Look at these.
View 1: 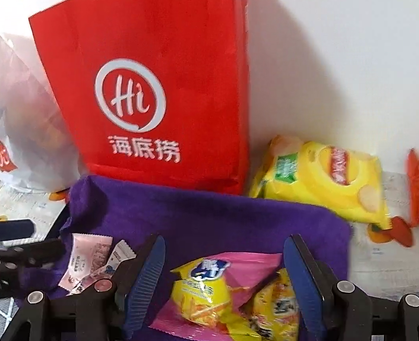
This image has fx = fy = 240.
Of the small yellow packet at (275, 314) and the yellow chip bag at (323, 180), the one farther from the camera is the yellow chip bag.
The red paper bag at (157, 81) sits 8.1 in from the camera.
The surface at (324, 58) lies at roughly 9.9 in from the camera.
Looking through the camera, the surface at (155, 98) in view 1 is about 8.6 in away.
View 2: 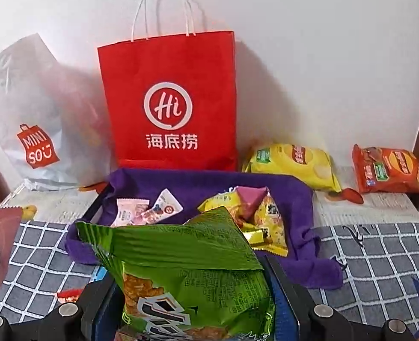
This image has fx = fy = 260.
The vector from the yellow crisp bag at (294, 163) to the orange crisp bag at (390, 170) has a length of 8.7 in.
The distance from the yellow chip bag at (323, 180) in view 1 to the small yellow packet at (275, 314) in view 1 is 6.8 in.
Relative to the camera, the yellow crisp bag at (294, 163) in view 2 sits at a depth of 18.7 in.
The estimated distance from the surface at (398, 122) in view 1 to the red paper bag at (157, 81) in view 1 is 12.9 in.
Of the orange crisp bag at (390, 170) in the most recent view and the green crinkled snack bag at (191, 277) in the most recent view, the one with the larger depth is the orange crisp bag.
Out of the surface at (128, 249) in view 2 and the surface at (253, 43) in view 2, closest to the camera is the surface at (128, 249) in view 2.
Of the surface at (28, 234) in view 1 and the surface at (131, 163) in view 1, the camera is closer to the surface at (28, 234) in view 1.
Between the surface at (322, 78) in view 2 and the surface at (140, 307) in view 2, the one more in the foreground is the surface at (140, 307) in view 2.
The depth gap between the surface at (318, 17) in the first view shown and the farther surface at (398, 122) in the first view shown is 2.2 in.
